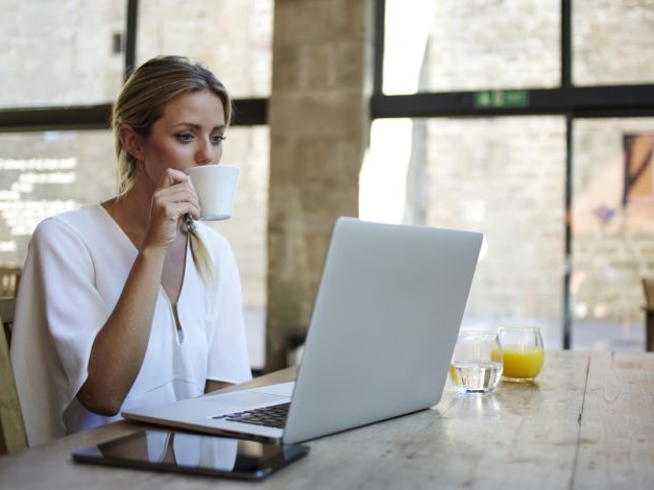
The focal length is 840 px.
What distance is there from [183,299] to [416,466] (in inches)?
33.8

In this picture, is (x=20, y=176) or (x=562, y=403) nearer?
(x=562, y=403)

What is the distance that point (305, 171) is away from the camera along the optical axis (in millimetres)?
4912

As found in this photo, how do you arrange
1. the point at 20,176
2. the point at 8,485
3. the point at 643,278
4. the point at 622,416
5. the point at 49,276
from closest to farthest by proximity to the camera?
1. the point at 8,485
2. the point at 622,416
3. the point at 49,276
4. the point at 643,278
5. the point at 20,176

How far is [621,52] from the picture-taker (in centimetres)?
473

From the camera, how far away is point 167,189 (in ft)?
4.50

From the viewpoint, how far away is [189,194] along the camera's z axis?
1.38 metres

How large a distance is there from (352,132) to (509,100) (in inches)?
36.4

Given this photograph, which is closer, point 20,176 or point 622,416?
point 622,416

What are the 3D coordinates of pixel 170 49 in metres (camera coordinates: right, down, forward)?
(-1.04, -1.30, 5.58)

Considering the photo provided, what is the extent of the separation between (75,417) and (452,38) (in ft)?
13.3

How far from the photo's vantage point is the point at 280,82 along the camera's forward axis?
5.03 m

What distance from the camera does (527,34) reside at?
489 cm

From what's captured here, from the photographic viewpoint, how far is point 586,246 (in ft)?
15.6

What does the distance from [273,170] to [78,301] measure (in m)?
3.61

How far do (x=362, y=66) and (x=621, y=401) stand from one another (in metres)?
3.85

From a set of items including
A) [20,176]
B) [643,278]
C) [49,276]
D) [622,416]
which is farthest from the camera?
[20,176]

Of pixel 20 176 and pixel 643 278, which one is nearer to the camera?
pixel 643 278

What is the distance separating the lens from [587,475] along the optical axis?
82 cm

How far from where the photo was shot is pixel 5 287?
410cm

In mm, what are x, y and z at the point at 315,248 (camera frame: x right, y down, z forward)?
(-67, 21, 4900)

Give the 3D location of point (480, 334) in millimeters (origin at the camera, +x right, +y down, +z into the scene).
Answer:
(243, 141, 1324)

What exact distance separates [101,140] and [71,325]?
14.8 feet
